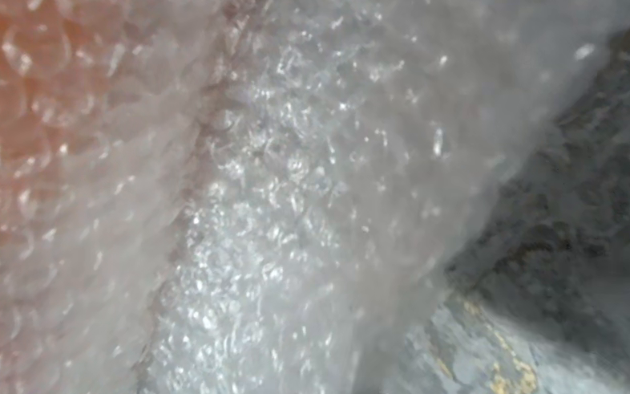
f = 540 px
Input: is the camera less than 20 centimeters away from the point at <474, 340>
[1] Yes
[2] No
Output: [1]
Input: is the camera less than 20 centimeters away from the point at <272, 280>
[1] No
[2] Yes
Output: [2]
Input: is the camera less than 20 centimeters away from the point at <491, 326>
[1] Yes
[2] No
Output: [1]
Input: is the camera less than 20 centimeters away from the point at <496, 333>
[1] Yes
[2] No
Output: [1]
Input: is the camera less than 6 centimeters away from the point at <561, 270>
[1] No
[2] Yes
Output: [1]
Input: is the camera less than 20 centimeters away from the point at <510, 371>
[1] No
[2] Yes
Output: [2]
